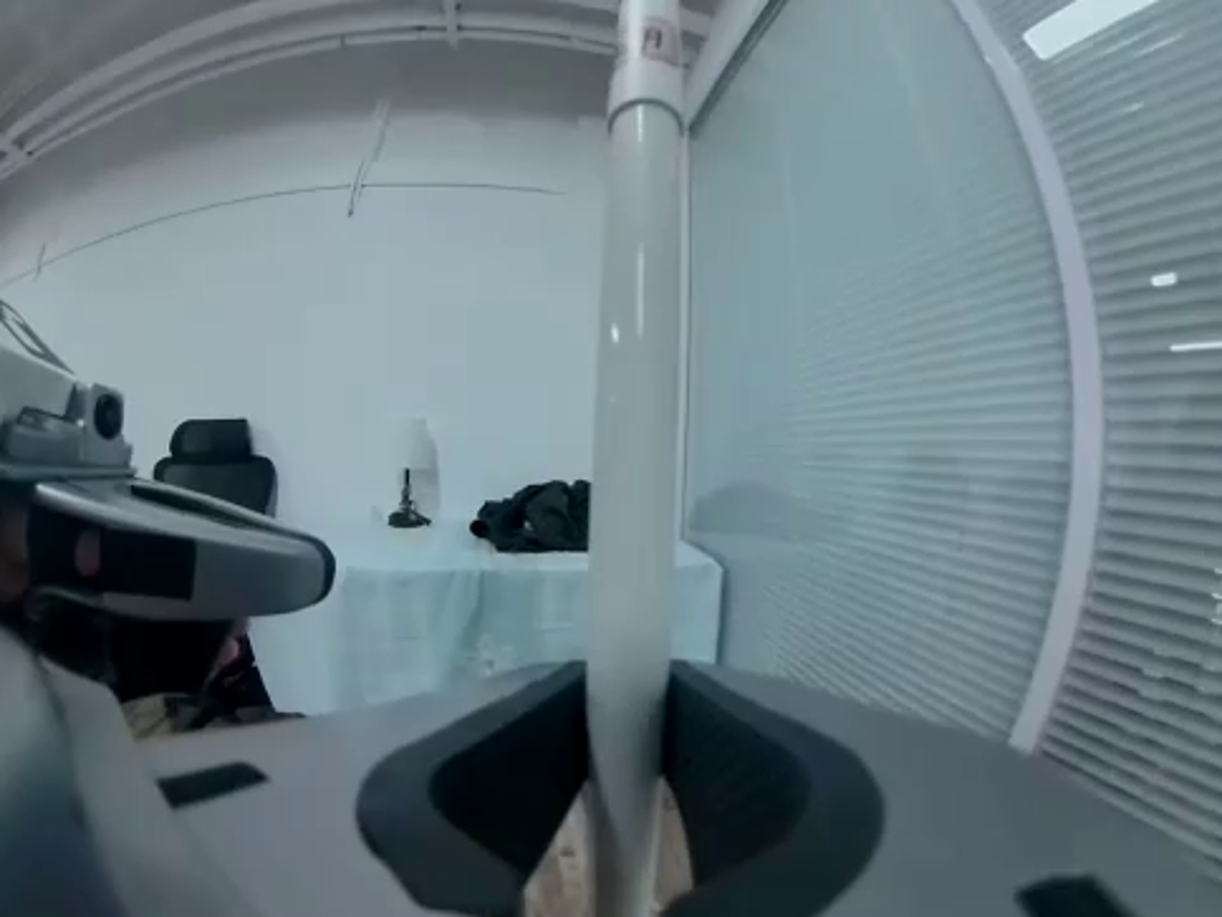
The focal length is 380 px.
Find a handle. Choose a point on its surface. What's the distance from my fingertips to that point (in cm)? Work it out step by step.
Where the fingertips would meet: pixel (609, 650), depth ≈ 10.7 cm
Handle: pixel (634, 428), depth ≈ 9.3 cm
Ahead = object depth − fingertip depth = 9.3 − 10.7 = -1.4 cm
Right of the fingertips ≈ 0.8 cm
Down from the fingertips ≈ -6.4 cm
Straight-line distance = √(ahead² + right² + down²) = √((-1.4)² + 0.8² + (-6.4)²) = 6.6 cm
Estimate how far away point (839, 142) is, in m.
0.56
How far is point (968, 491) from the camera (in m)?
0.41
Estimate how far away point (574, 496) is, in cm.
124.4
